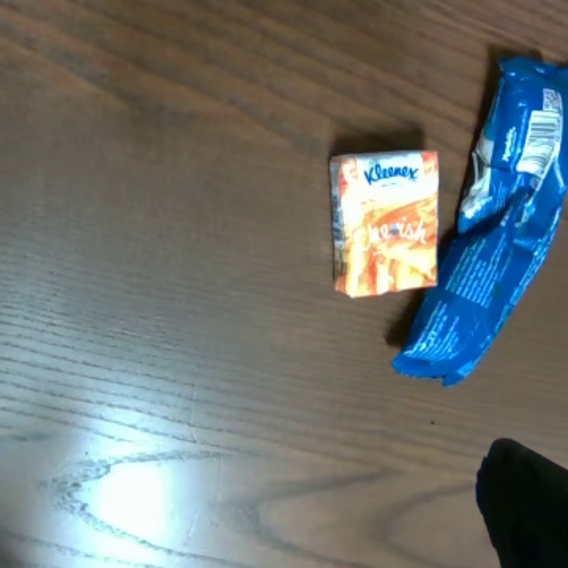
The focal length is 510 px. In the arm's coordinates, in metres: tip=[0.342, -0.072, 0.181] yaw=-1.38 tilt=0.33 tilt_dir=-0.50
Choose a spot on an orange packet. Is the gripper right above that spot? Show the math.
Orange packet: at (387, 224)
Spot straight below the gripper: (154, 278)
Error right in the image: about 0.119 m
Error up in the image: about 0.030 m
Image right, in the arm's axes = (cos(yaw), sin(yaw)) = (cos(-1.38), sin(-1.38)) = (0.190, -0.982)
Image up, in the arm's axes = (-sin(yaw), cos(yaw)) = (0.982, 0.190)
Move = error right * image right + error up * image up = 0.119 * (0.190, -0.982) + 0.030 * (0.982, 0.190) = (0.052, -0.111) m
New position = tip + move = (0.342, -0.072) + (0.052, -0.111) = (0.394, -0.183) m
Length of the move = sqrt(0.052^2 + (-0.111)^2) = 0.123 m
Lined up (within 0.02 m)? 0.123 >= 0.02, so no
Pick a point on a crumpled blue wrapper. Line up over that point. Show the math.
Crumpled blue wrapper: at (497, 223)
Spot straight below the gripper: (154, 278)
Error right in the image: about 0.187 m
Error up in the image: about 0.031 m
Image right, in the arm's axes = (cos(yaw), sin(yaw)) = (cos(-1.38), sin(-1.38)) = (0.190, -0.982)
Image up, in the arm's axes = (-sin(yaw), cos(yaw)) = (0.982, 0.190)
Move = error right * image right + error up * image up = 0.187 * (0.190, -0.982) + 0.031 * (0.982, 0.190) = (0.066, -0.178) m
New position = tip + move = (0.342, -0.072) + (0.066, -0.178) = (0.408, -0.250) m
Length of the move = sqrt(0.066^2 + (-0.178)^2) = 0.190 m
Already lined up (within 0.02 m)? 0.190 >= 0.02, so no
